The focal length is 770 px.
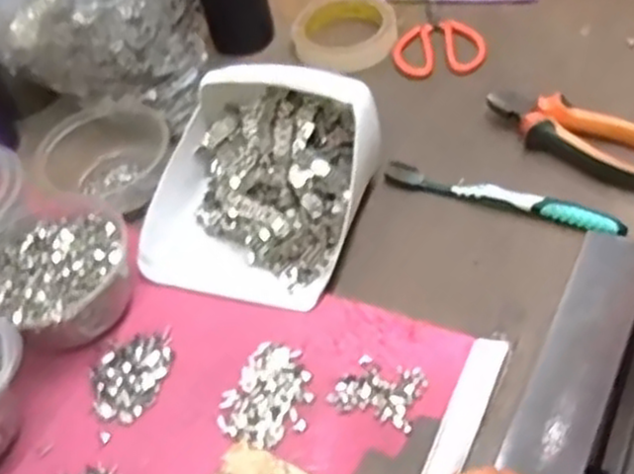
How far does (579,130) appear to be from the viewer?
24.08 inches

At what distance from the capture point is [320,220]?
1.837 feet

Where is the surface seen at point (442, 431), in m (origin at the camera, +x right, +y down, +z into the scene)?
(0.077, 0.120, 0.465)

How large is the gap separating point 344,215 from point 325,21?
0.282 m

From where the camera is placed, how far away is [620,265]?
53.3 centimetres

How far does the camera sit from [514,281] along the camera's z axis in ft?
1.778

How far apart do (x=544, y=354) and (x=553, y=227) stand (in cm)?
11.4

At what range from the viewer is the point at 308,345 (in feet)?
1.708

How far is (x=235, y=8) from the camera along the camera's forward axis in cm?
73.6

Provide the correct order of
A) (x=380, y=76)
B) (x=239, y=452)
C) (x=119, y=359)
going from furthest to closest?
1. (x=380, y=76)
2. (x=119, y=359)
3. (x=239, y=452)

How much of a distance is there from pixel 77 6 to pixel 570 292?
1.454ft

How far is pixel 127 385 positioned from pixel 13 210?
0.177 meters

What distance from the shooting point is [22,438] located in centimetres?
50.3

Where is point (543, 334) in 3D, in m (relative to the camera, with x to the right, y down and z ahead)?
(0.151, 0.065, 0.505)

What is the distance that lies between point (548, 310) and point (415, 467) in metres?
0.147

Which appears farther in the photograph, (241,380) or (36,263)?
(36,263)

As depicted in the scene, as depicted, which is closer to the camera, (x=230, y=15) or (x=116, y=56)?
(x=116, y=56)

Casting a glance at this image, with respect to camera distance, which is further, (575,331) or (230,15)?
(230,15)

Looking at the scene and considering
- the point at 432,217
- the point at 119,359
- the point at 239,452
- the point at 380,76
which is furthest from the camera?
the point at 380,76

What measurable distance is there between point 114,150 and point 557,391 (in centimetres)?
41.8

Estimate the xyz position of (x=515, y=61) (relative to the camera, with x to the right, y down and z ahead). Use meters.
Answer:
(0.181, -0.159, 0.705)

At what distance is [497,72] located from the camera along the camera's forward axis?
0.696m

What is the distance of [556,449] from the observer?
0.452 metres
